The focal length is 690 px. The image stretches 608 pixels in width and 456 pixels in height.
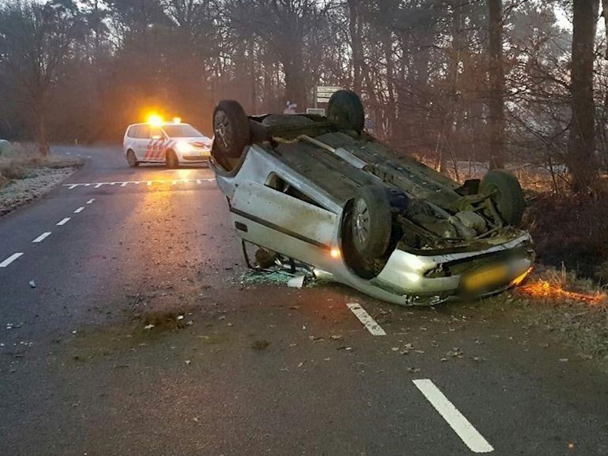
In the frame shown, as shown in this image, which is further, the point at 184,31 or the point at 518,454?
the point at 184,31

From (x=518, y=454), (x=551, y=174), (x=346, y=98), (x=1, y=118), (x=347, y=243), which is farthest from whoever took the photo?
(x=1, y=118)

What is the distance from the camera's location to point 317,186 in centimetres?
662

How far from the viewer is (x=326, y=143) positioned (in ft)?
25.6

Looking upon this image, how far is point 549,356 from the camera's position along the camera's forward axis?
5.21 m

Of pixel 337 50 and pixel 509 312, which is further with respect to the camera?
pixel 337 50

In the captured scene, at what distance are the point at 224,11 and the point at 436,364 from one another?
31.3 meters

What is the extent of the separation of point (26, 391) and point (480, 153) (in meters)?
12.3

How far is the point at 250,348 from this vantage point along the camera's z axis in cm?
548

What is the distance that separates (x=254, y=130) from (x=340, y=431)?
15.4 feet

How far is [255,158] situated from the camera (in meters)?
7.44

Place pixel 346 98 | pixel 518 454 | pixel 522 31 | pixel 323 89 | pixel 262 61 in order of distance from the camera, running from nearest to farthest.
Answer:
1. pixel 518 454
2. pixel 346 98
3. pixel 522 31
4. pixel 323 89
5. pixel 262 61

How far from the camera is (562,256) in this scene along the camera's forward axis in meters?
10.0

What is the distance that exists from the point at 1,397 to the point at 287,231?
121 inches

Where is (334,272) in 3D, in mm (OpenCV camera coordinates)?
(283, 413, 6463)

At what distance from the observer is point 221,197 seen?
1661cm

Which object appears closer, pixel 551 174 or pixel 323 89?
pixel 551 174

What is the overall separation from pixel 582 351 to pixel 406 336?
131 centimetres

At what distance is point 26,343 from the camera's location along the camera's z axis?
5.73 metres

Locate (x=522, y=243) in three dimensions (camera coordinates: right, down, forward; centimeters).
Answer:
(197, 14, 637)

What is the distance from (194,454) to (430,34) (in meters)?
16.6

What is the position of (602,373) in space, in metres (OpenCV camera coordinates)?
(2.04, 0.99, 4.85)

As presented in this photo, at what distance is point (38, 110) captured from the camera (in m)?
35.5
